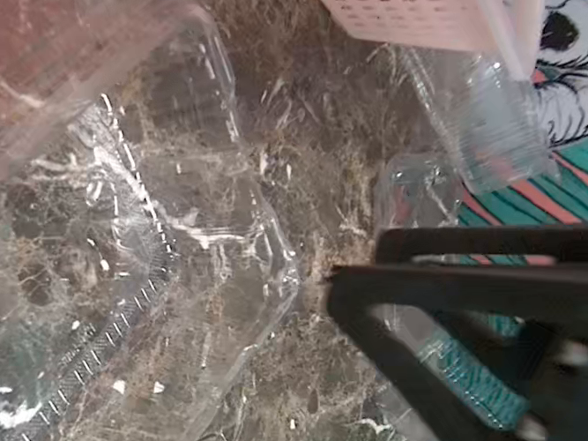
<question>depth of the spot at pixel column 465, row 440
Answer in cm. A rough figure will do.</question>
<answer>~18 centimetres</answer>
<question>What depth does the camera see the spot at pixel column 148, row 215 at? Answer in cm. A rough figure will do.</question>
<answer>~28 centimetres</answer>
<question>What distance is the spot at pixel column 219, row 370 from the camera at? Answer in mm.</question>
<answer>~331 millimetres</answer>
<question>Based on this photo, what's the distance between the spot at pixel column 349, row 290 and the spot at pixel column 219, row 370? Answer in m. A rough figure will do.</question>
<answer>~0.15 metres</answer>
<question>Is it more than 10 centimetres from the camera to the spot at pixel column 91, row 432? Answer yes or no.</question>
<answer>yes</answer>
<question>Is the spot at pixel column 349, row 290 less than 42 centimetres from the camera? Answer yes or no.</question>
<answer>yes</answer>
